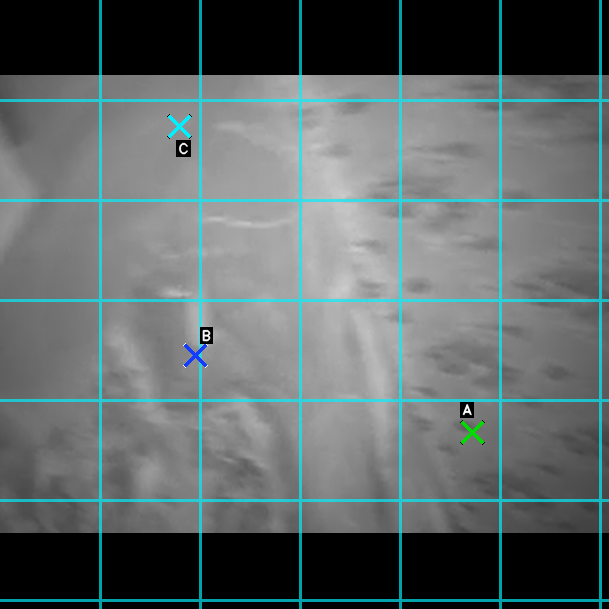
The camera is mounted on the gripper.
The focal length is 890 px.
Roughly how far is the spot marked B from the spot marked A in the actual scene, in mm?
254 millimeters
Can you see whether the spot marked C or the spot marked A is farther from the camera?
The spot marked A
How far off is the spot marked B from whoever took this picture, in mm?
370 millimeters
